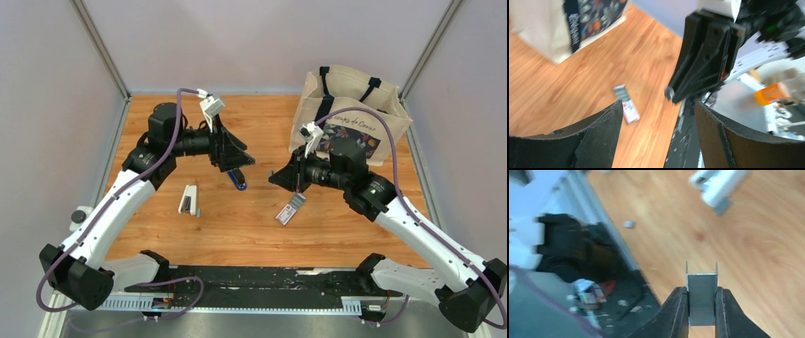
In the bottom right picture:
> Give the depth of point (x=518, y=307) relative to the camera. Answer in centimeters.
75.6 cm
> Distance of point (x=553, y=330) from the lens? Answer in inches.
25.8 in
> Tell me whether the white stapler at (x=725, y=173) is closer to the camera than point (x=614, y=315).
yes
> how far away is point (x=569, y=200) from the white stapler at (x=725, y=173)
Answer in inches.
16.0 in
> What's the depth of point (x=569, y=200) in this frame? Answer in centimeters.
74.8 cm
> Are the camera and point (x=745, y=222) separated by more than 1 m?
no
